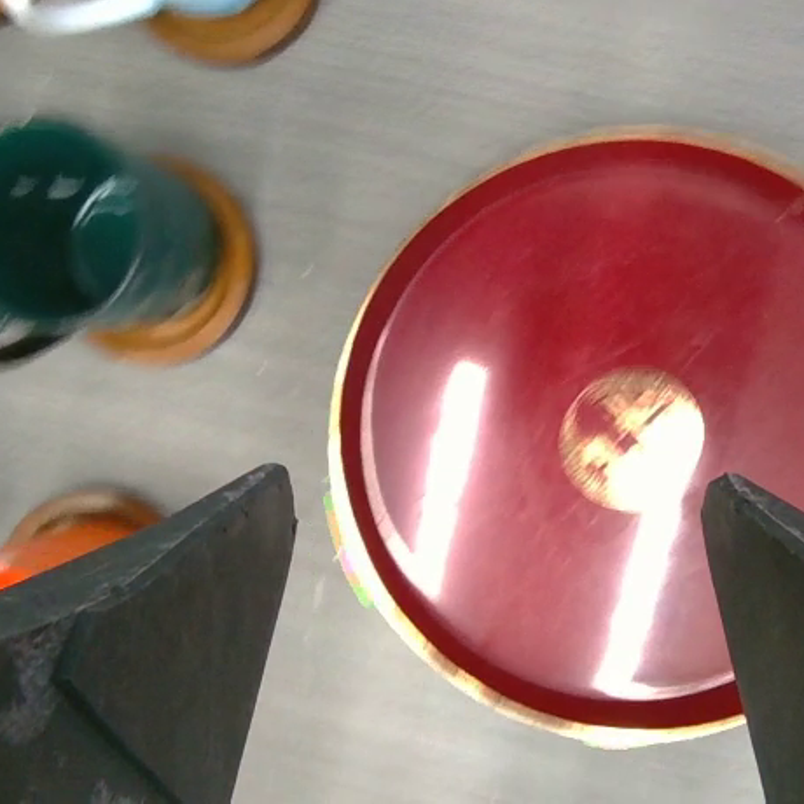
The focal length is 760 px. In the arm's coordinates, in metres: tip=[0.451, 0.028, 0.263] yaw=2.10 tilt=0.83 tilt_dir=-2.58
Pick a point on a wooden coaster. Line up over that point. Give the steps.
Wooden coaster: at (173, 341)
Spot straight below the gripper: (524, 409)
Offset right in the image ≈ -0.184 m
Offset up in the image ≈ 0.037 m
Image right, in the arm's axes = (cos(yaw), sin(yaw)) = (cos(2.10), sin(2.10)) = (-0.505, 0.863)
Image up, in the arm's axes = (-sin(yaw), cos(yaw)) = (-0.863, -0.505)
Move = offset right × image right + offset up × image up = -0.184 × (-0.505, 0.863) + 0.037 × (-0.863, -0.505) = (0.061, -0.177) m
Target = tip + move = (0.451, 0.028) + (0.061, -0.177) = (0.512, -0.149) m
Distance to move = √(0.061² + (-0.177)²) = 0.187 m
Lined up before the move (within 0.02 m)? 0.187 ≥ 0.02, so no
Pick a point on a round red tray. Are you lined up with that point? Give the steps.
Round red tray: at (647, 324)
Spot straight below the gripper: (524, 409)
Offset right in the image ≈ 0.064 m
Offset up in the image ≈ 0.044 m
Image right, in the arm's axes = (cos(yaw), sin(yaw)) = (cos(2.10), sin(2.10)) = (-0.505, 0.863)
Image up, in the arm's axes = (-sin(yaw), cos(yaw)) = (-0.863, -0.505)
Move = offset right × image right + offset up × image up = 0.064 × (-0.505, 0.863) + 0.044 × (-0.863, -0.505) = (-0.070, 0.033) m
Target = tip + move = (0.451, 0.028) + (-0.070, 0.033) = (0.381, 0.061) m
Distance to move = √((-0.070)² + 0.033²) = 0.077 m
Lined up (within 0.02 m)? 0.077 ≥ 0.02, so no
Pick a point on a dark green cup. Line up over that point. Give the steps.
Dark green cup: at (81, 228)
Spot straight below the gripper: (524, 409)
Offset right in the image ≈ -0.223 m
Offset up in the image ≈ 0.094 m
Image right, in the arm's axes = (cos(yaw), sin(yaw)) = (cos(2.10), sin(2.10)) = (-0.505, 0.863)
Image up, in the arm's axes = (-sin(yaw), cos(yaw)) = (-0.863, -0.505)
Move = offset right × image right + offset up × image up = -0.223 × (-0.505, 0.863) + 0.094 × (-0.863, -0.505) = (0.031, -0.240) m
Target = tip + move = (0.451, 0.028) + (0.031, -0.240) = (0.482, -0.212) m
Distance to move = √(0.031² + (-0.240)²) = 0.242 m
Lined up before the move (within 0.02 m)? 0.242 ≥ 0.02, so no
